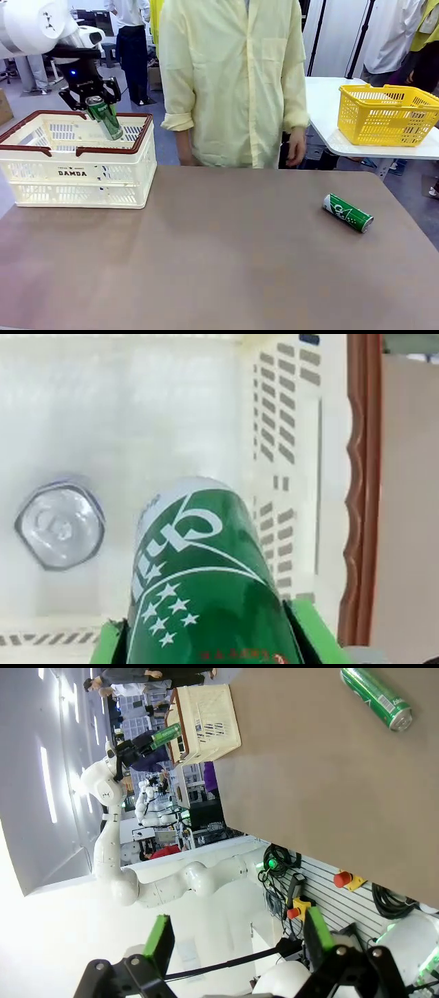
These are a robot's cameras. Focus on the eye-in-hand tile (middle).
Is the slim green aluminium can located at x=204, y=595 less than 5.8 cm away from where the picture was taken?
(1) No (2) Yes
1
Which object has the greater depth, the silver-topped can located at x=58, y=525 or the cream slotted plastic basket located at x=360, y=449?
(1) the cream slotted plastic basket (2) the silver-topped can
2
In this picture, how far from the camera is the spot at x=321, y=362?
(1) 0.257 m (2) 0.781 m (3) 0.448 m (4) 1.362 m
1
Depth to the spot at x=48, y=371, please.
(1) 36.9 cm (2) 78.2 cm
1
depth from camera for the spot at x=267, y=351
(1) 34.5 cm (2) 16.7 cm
1
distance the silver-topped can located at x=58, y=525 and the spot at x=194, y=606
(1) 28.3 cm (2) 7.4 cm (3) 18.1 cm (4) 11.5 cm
1
